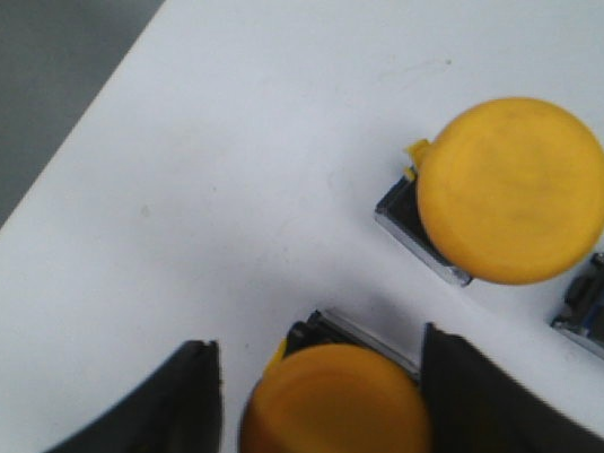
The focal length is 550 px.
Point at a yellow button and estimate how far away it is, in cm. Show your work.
Pixel: (514, 180)
Opposite edges: (506, 98), (521, 283)
Size in pixels = sqrt((521 - 506)**2 + (283 - 98)**2) = 186 px
Physical size ~ 3.7 cm
Distance from the camera = focal length * physical size / size in pixels = 550 * 3.7 / 186 = 10.9 cm
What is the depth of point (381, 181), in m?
0.185
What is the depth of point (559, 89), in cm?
18.7
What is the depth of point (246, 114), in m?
0.186
